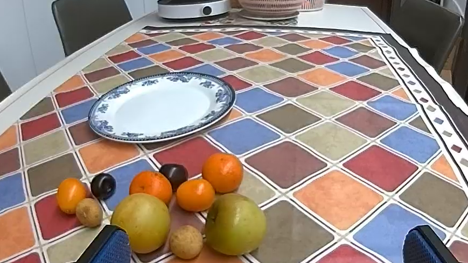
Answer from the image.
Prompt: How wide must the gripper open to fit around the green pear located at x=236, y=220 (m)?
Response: 0.047 m

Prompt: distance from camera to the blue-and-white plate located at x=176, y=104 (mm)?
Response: 485 mm

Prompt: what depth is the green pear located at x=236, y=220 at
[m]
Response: 0.239 m

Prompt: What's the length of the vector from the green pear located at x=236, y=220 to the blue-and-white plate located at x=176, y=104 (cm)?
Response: 29.0 cm

